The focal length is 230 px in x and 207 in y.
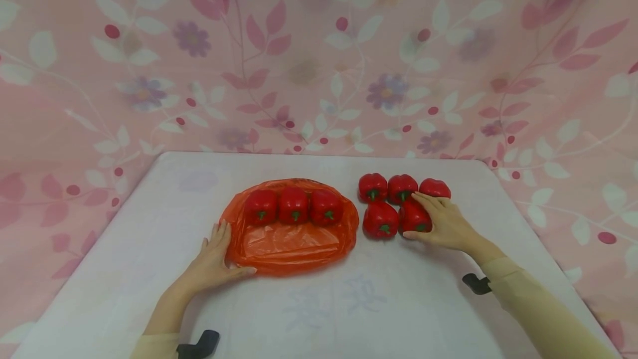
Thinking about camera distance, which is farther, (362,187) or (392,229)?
(362,187)

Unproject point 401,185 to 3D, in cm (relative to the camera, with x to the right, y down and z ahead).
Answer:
(19.5, 1.6, 56.8)

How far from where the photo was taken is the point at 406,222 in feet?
1.69

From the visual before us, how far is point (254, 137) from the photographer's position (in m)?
0.68

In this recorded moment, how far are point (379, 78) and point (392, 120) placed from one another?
13.0cm

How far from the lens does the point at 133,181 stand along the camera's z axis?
60.5 cm

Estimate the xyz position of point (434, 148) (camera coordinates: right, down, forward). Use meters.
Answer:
(0.338, -0.103, 0.693)

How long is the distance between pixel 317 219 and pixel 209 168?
370 millimetres

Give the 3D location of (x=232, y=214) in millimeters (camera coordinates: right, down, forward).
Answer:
(-199, 86, 520)

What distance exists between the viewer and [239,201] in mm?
529

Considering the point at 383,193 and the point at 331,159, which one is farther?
the point at 331,159

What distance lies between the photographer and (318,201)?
0.52 metres

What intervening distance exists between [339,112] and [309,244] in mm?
374

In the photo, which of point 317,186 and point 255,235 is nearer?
point 255,235

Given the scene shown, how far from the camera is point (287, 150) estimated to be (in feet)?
2.33

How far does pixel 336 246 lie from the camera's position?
1.658ft

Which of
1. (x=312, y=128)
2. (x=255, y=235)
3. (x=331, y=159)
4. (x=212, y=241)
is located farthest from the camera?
(x=331, y=159)

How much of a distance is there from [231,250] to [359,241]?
0.893 feet

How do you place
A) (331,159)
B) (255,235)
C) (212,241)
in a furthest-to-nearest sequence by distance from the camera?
(331,159) > (255,235) > (212,241)

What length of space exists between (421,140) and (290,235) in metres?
0.47

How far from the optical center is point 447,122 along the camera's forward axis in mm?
627

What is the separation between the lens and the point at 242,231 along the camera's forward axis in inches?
20.23

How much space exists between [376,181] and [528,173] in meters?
0.38
